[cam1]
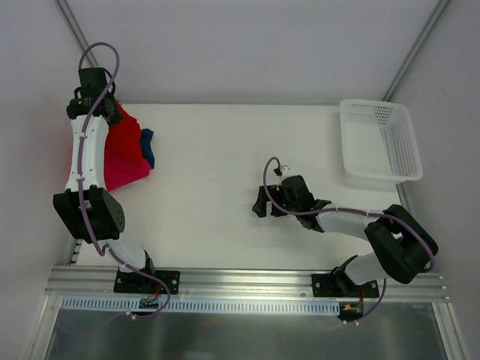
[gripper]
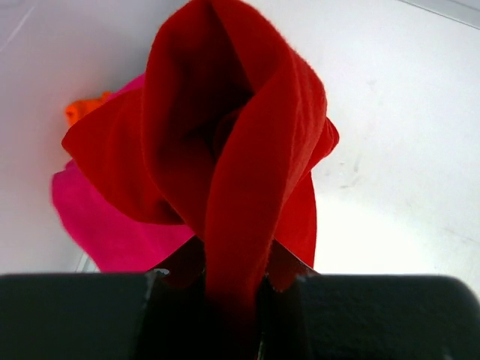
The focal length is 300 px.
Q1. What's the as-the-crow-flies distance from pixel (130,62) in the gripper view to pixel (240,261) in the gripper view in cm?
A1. 35.2 centimetres

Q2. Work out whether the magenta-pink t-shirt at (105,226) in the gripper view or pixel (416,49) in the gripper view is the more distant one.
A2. pixel (416,49) in the gripper view

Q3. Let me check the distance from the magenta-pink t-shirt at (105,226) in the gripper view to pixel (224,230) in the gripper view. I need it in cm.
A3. 23.2 centimetres

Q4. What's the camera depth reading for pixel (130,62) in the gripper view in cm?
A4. 35.9 centimetres

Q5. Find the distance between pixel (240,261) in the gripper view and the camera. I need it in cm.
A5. 7.5 centimetres

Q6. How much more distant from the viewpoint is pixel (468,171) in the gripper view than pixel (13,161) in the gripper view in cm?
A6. 10.0 centimetres

